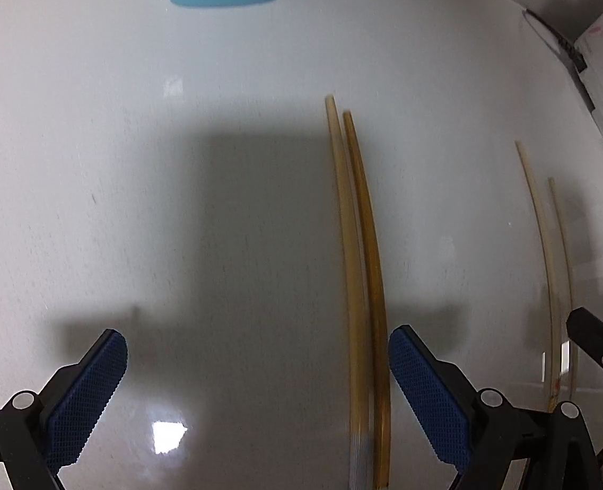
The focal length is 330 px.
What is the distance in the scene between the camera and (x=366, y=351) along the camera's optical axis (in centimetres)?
13.5

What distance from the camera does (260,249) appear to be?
0.14 metres

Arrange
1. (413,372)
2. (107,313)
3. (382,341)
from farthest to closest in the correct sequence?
1. (382,341)
2. (107,313)
3. (413,372)

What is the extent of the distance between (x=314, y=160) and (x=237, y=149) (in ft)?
0.12

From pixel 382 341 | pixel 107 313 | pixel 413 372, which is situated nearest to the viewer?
pixel 413 372

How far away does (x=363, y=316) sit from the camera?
13.9 cm

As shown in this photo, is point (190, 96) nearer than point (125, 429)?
No

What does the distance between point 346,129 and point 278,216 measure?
6.1 cm

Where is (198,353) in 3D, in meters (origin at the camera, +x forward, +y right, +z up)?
(0.120, -0.040, -0.044)

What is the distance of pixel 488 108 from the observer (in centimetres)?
19.4

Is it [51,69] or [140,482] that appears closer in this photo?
[140,482]

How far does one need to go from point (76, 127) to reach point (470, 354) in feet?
0.77

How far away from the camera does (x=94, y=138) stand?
129 mm

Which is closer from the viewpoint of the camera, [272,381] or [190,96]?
[272,381]

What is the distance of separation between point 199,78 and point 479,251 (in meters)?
0.18

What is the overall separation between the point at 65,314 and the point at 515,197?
0.26m

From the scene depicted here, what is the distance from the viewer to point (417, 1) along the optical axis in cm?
21.2

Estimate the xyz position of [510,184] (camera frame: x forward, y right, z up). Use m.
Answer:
(0.182, 0.141, 0.039)

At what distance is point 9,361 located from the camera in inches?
3.76

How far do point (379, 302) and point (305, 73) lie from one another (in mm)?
126

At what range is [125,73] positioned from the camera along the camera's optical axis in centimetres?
14.1

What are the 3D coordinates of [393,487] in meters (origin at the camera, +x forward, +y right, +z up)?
(0.123, 0.050, -0.118)

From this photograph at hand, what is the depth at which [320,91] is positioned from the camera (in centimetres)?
16.2
